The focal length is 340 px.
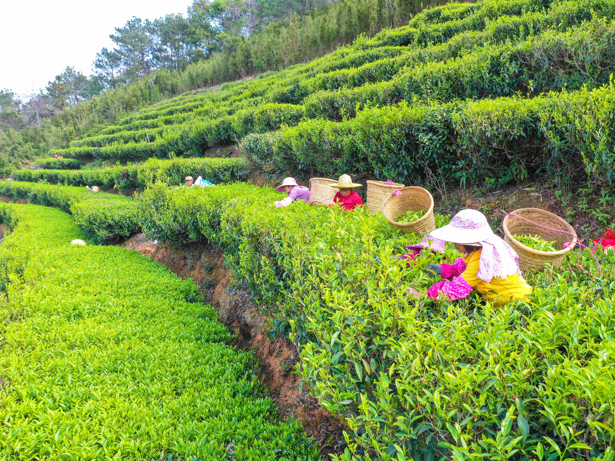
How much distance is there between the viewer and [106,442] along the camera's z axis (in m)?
2.76

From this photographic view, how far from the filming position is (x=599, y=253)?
10.5 feet

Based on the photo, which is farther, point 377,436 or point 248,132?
point 248,132

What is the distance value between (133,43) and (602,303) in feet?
225

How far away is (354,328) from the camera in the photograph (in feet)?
7.11

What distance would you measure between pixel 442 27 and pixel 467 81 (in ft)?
19.4

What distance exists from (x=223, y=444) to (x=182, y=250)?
549 cm

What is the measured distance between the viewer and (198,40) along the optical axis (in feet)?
170

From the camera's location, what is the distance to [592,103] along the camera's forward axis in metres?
3.78

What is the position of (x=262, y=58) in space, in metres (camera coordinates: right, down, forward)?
(-4.39, -16.79, 32.99)

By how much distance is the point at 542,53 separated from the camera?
6.04 m

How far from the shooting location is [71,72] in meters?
58.8

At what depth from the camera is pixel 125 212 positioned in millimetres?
10708

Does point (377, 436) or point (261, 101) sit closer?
point (377, 436)

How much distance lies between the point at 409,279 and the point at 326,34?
2684cm

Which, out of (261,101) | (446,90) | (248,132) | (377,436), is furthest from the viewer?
(261,101)

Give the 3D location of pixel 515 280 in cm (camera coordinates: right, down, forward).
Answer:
(149, 36, 240)

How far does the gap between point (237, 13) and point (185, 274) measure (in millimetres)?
57894

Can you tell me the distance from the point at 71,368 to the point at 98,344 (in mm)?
493

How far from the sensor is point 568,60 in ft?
18.9

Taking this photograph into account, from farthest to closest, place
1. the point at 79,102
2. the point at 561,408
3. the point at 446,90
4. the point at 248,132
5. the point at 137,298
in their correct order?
the point at 79,102, the point at 248,132, the point at 446,90, the point at 137,298, the point at 561,408

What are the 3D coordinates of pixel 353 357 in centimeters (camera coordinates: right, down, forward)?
(30, 81, 216)

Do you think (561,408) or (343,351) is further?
(343,351)
